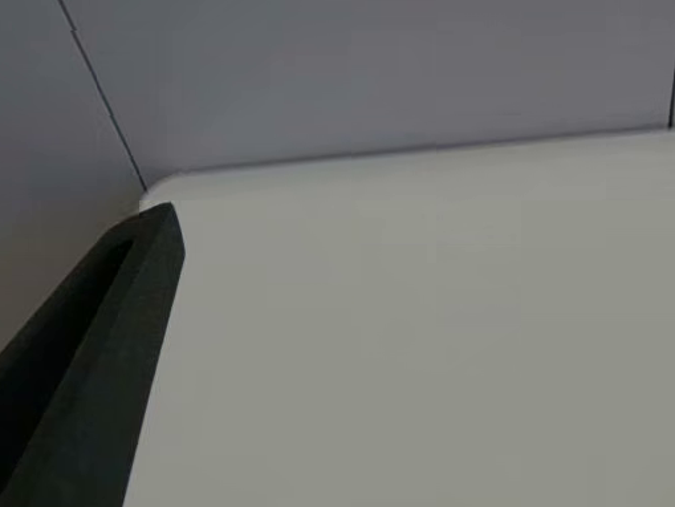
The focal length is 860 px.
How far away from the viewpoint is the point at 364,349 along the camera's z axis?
513 mm

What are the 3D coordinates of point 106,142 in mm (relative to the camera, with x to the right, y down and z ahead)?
(-166, -81, 654)

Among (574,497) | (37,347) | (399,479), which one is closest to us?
(37,347)

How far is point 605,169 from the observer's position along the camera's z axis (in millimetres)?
579

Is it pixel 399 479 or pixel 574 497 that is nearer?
pixel 574 497

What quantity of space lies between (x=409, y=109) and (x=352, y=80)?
0.046 metres

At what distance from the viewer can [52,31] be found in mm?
592

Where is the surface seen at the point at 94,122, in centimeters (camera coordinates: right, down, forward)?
(-17.1, -9.3, 64.1)

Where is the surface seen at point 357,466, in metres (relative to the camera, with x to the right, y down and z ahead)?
(0.012, 0.114, 0.461)

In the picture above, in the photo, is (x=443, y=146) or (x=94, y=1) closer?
(x=94, y=1)

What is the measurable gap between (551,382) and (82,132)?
0.385 metres

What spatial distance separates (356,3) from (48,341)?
1.612 feet

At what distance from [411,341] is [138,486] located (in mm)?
172

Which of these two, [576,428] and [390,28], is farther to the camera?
[390,28]

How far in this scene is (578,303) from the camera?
50.4 centimetres

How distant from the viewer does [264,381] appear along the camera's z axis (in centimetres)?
51.3

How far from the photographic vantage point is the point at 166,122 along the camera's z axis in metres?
0.637

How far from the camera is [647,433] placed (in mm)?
435

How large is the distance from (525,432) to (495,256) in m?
0.131

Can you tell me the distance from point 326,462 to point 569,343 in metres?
0.154

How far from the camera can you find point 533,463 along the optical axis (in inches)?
17.22

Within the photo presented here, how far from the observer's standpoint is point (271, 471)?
47.0 centimetres

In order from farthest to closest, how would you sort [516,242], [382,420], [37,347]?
[516,242], [382,420], [37,347]
